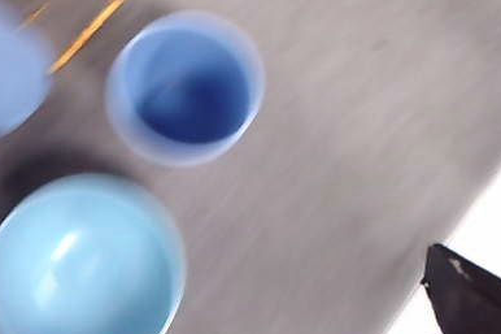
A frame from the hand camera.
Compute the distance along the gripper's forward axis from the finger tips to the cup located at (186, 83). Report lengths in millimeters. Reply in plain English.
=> 273mm from the fingertips.
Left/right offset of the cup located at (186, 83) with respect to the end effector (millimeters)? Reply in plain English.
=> It comes to 14mm left.
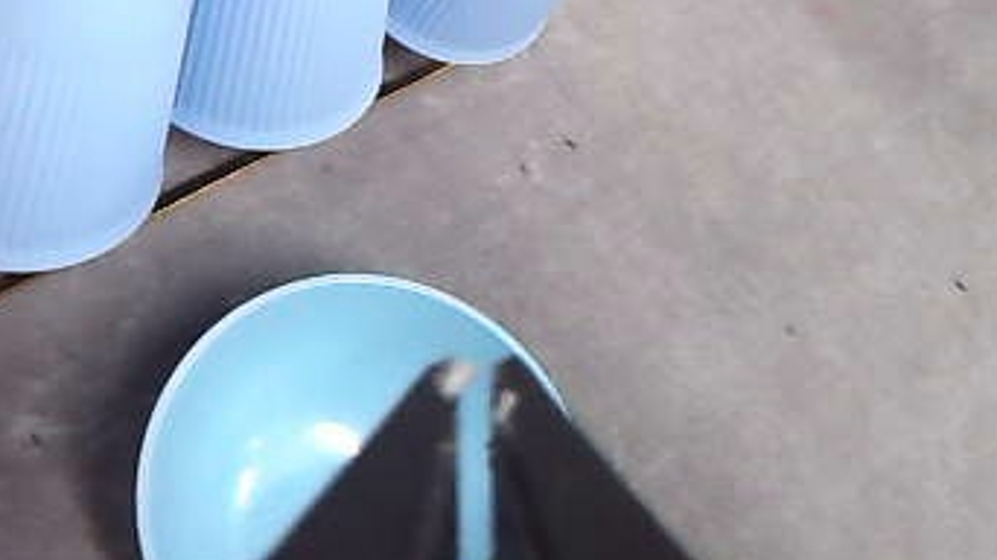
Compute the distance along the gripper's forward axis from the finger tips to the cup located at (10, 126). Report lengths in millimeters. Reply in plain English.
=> 189mm from the fingertips.
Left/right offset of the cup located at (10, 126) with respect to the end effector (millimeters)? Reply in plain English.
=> It comes to 113mm left.
